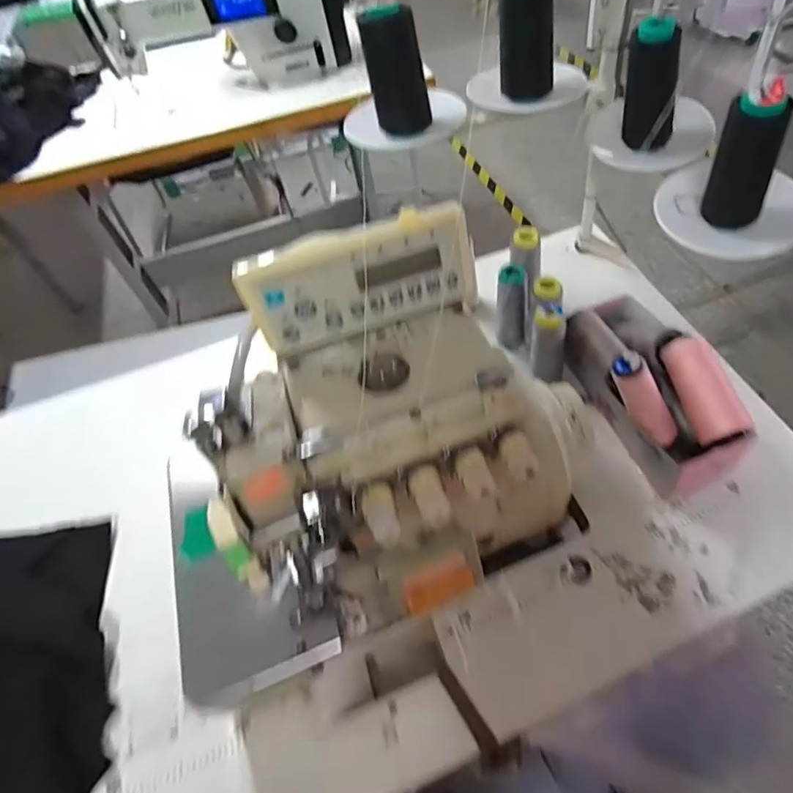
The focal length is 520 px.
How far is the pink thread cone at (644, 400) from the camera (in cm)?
48.9
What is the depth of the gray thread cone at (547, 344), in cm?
57.2
